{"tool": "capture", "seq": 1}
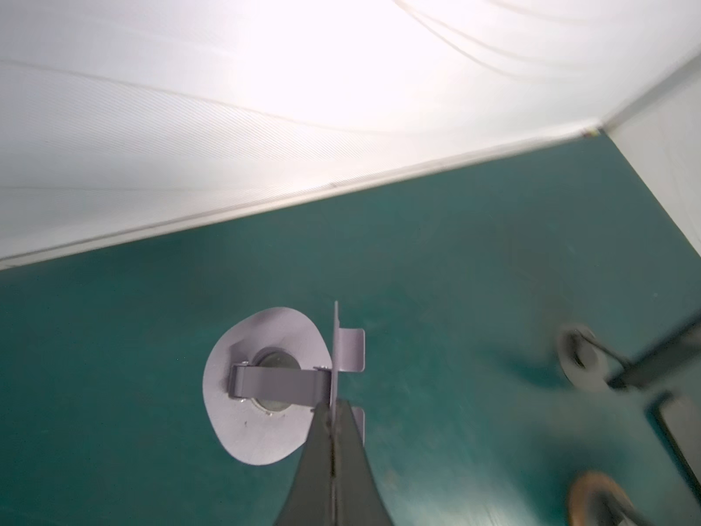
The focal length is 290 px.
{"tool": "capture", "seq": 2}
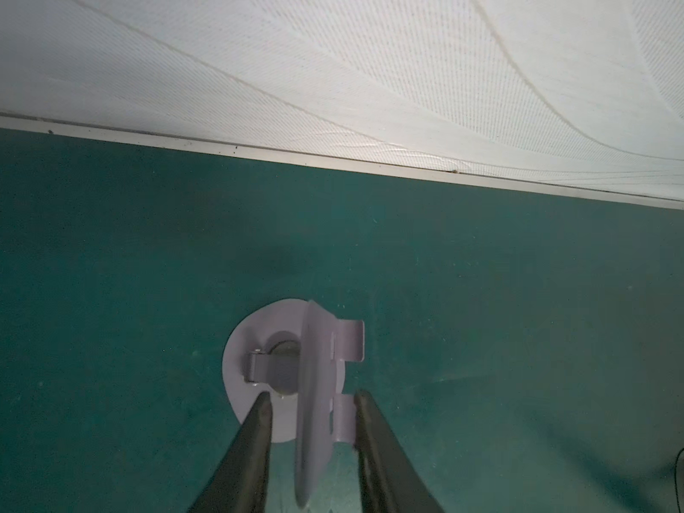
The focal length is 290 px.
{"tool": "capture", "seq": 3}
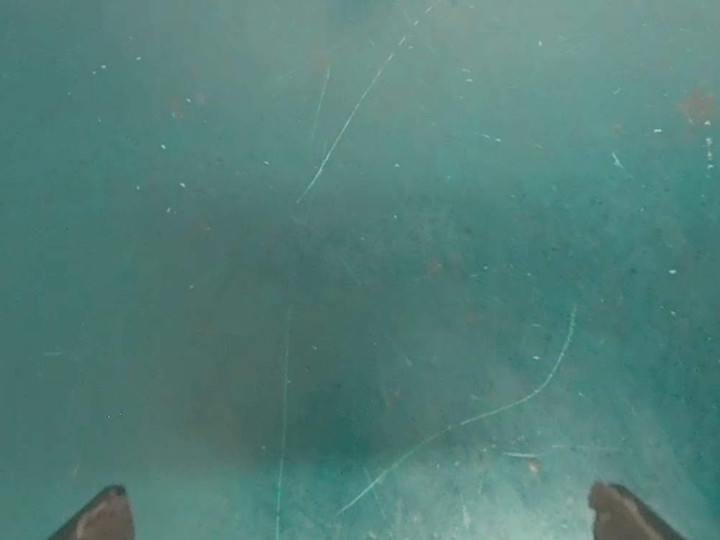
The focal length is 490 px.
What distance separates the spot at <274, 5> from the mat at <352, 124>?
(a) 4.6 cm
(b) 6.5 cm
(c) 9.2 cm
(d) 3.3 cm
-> b
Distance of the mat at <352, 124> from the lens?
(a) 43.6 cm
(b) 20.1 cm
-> b
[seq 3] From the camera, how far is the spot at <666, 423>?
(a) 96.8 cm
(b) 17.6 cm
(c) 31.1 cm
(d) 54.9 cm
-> b
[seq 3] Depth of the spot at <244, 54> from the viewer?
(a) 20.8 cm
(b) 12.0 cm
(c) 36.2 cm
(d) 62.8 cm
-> a
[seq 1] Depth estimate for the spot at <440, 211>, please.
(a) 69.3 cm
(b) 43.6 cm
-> b
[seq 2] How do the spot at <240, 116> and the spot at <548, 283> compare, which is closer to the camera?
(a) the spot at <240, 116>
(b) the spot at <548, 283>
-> a
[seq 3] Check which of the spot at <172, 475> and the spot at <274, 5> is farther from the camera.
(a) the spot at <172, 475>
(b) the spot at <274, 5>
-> b
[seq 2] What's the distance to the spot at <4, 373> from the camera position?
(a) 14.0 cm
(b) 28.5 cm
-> a
